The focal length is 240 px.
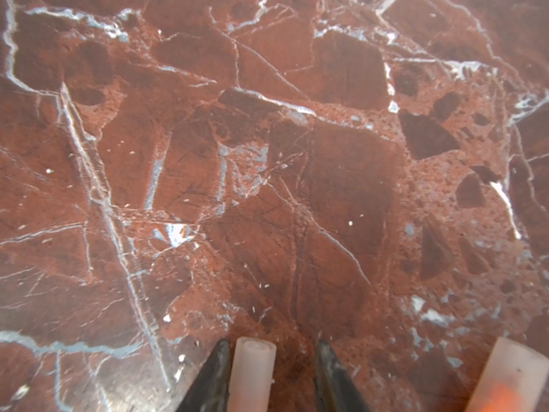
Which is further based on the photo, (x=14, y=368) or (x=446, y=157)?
(x=446, y=157)

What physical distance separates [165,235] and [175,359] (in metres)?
0.047

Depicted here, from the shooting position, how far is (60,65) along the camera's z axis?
12.1cm

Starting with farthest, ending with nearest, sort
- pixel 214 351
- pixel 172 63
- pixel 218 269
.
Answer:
1. pixel 172 63
2. pixel 218 269
3. pixel 214 351

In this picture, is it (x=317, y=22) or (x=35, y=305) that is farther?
(x=317, y=22)

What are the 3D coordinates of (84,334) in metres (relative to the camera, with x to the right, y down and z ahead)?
(-0.077, 0.049, 0.095)

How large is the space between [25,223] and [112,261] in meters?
0.042

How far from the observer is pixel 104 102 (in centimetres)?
11.8

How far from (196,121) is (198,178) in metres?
0.027

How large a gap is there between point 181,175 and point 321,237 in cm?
6.9

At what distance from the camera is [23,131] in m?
0.113

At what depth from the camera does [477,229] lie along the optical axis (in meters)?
0.115

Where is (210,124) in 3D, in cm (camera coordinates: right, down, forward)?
(-3.2, -3.7, 11.9)

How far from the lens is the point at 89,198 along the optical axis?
10.7cm

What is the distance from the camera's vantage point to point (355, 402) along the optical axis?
62 mm

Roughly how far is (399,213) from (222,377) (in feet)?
0.317

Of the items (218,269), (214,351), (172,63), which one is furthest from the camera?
(172,63)

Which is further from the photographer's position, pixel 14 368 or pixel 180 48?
pixel 180 48

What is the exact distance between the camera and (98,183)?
109mm

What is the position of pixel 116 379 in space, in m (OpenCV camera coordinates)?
(-0.062, 0.064, 0.092)

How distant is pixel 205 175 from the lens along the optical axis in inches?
4.45

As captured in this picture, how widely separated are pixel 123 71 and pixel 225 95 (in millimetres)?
53

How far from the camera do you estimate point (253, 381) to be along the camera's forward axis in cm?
9.0
